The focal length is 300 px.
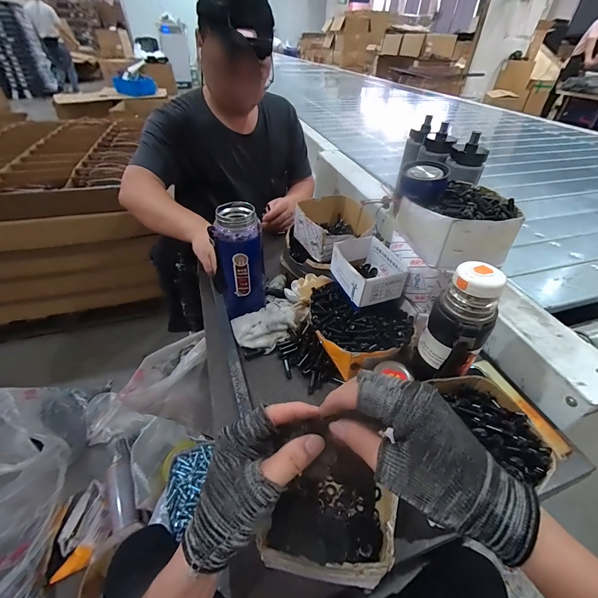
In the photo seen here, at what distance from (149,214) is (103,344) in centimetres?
87.6

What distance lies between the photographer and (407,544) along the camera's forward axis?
0.350 metres

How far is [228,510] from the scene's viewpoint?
23.8 centimetres

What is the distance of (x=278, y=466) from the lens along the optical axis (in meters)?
0.253

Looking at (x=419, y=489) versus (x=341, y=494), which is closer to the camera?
(x=419, y=489)

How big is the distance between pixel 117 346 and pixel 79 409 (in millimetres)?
305

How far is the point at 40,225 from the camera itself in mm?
1030

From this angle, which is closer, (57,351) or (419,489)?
(419,489)

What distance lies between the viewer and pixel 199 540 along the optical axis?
0.799ft

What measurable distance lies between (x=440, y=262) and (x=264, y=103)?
0.785m

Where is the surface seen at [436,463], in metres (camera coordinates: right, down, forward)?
(0.089, 0.106, 0.194)

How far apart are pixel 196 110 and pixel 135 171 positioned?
281 mm

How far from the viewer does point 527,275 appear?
64.1 cm

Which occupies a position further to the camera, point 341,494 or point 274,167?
point 274,167

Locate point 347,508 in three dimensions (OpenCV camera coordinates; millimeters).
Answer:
(59, 251, 366)

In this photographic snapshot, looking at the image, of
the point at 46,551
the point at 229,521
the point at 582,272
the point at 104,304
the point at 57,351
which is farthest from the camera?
the point at 104,304

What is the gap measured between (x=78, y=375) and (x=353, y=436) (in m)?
1.394

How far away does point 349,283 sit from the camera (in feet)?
1.631

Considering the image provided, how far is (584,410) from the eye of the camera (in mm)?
418

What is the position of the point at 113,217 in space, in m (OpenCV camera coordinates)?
(-0.697, -0.310, 1.148)

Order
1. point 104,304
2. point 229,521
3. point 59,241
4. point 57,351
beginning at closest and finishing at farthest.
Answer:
point 229,521
point 59,241
point 57,351
point 104,304

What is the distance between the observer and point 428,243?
0.446 m

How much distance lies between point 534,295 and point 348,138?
1198mm
